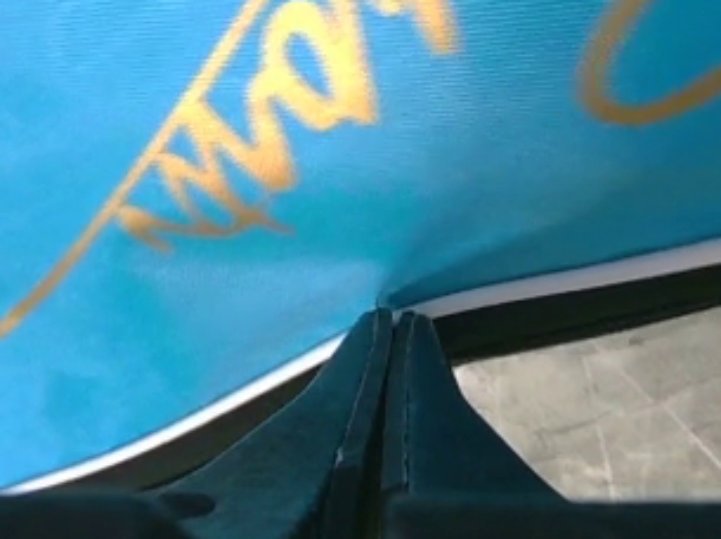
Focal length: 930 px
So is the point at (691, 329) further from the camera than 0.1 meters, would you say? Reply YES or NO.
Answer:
YES.
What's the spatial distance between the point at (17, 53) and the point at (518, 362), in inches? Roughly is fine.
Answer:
4 inches.
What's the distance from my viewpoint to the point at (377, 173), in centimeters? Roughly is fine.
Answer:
13 centimeters.
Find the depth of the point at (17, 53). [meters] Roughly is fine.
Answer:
0.14 meters.
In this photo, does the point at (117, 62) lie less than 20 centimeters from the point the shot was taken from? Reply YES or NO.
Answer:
YES.
